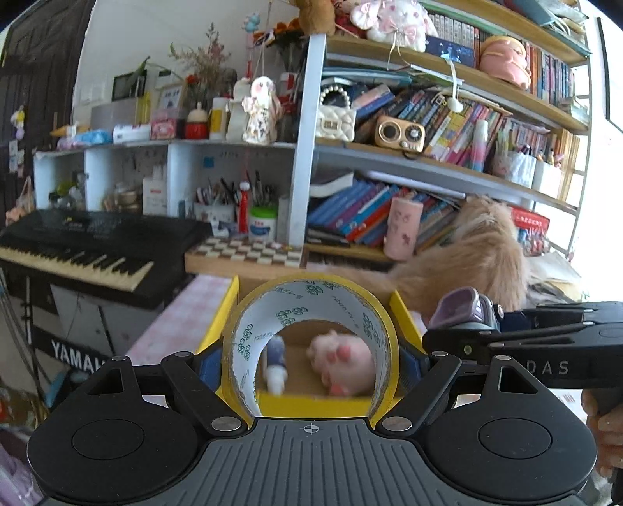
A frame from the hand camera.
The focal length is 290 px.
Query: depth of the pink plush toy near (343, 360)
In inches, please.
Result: The pink plush toy near (343, 360) sits about 13.3 in away.
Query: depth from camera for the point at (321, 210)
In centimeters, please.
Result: 82.0 cm, roughly.
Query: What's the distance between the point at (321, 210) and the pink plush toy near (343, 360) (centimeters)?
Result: The distance is about 55.5 cm.
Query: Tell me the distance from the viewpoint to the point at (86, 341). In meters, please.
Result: Estimated at 1.017 m.
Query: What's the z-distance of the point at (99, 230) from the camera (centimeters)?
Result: Depth: 68.4 cm.
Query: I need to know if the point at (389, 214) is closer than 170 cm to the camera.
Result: Yes.
